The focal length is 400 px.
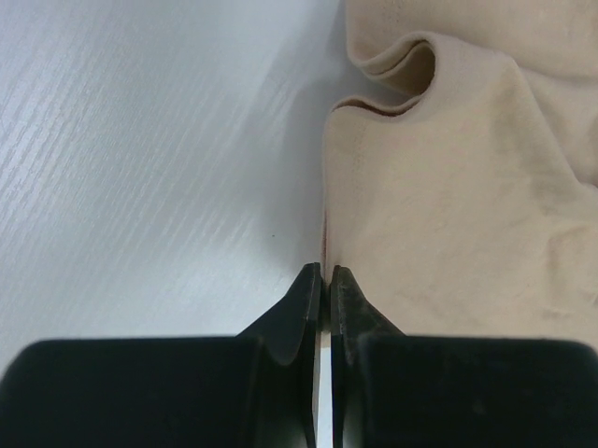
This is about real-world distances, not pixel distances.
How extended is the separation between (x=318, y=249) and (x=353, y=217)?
2.2cm

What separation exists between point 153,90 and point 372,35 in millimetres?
87

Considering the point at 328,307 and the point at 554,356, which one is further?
the point at 328,307

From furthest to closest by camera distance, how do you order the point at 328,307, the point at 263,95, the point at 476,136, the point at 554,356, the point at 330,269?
the point at 476,136, the point at 263,95, the point at 330,269, the point at 328,307, the point at 554,356

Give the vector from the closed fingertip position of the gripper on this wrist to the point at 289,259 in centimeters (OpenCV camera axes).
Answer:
(-1.3, -0.3, 3.7)

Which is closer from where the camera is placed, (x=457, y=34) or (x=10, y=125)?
(x=10, y=125)

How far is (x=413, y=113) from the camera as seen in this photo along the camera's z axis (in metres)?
0.164

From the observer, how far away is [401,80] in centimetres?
16.3

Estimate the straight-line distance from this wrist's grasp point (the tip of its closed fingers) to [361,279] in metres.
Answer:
0.054

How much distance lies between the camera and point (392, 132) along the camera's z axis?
6.74 inches

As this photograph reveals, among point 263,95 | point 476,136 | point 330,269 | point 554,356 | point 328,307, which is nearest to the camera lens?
point 554,356

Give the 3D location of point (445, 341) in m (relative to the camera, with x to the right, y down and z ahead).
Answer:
(0.012, 0.010, 0.033)

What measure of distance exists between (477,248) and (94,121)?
18.4 centimetres

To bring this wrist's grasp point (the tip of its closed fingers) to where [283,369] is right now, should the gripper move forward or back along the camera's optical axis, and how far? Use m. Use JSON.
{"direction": "back", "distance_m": 0.104}

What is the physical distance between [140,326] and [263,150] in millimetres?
94

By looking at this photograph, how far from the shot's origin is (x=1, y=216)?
155 mm

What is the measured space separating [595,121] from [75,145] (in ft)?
0.777

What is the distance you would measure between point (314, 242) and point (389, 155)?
0.169 feet

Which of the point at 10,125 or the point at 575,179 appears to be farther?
the point at 575,179

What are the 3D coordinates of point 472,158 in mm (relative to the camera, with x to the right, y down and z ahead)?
(82, -31, 185)

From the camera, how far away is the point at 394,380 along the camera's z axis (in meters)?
0.031

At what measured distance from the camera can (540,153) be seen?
0.185m

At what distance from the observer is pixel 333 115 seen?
164mm

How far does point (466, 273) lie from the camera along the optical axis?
0.211 metres

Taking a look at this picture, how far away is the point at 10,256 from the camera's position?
161 millimetres

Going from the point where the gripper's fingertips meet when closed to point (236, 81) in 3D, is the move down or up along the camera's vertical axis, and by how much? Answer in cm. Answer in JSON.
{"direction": "up", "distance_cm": 7.3}

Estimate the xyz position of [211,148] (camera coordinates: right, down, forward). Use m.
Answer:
(-0.034, -0.030, 0.162)
